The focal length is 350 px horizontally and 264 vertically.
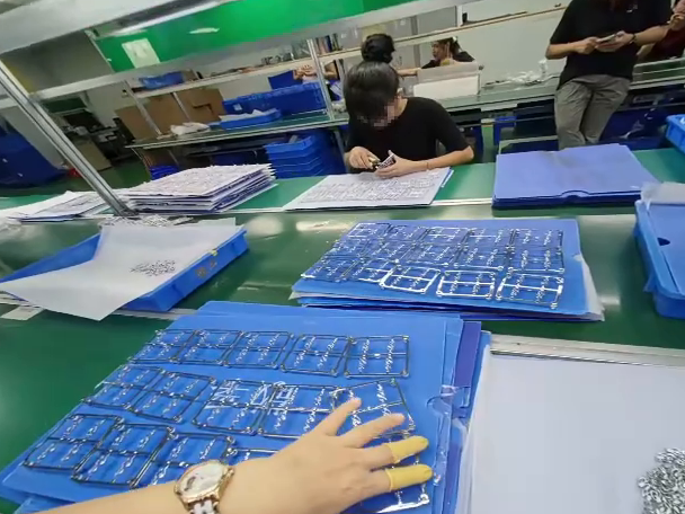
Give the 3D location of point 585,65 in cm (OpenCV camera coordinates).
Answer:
(130.7, -133.9, 199.3)

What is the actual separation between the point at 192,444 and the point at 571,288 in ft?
1.894

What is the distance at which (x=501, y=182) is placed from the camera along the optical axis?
102.6 centimetres

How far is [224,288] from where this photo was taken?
93.1cm

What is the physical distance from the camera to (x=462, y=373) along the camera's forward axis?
16.39 inches

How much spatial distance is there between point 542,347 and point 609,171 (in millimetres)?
752

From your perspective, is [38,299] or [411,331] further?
[38,299]

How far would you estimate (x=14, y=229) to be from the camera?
1855 millimetres

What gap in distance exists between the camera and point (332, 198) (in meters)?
1.250

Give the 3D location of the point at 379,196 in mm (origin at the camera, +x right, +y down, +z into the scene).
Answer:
(122, -246, 1151)

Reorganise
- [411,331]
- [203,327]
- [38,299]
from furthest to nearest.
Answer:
[38,299] > [203,327] > [411,331]

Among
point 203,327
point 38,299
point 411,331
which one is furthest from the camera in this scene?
point 38,299

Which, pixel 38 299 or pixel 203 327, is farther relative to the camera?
pixel 38 299

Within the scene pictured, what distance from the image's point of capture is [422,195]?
1.074m

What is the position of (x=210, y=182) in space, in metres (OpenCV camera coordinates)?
(-0.495, -0.359, 1.450)

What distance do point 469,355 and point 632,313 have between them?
35.9 centimetres

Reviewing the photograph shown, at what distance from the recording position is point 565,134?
2.240m

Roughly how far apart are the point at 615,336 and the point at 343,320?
42.9cm

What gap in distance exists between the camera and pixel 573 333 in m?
0.517

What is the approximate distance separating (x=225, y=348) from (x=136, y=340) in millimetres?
467

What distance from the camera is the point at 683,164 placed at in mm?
1073

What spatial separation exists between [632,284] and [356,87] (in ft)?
3.231
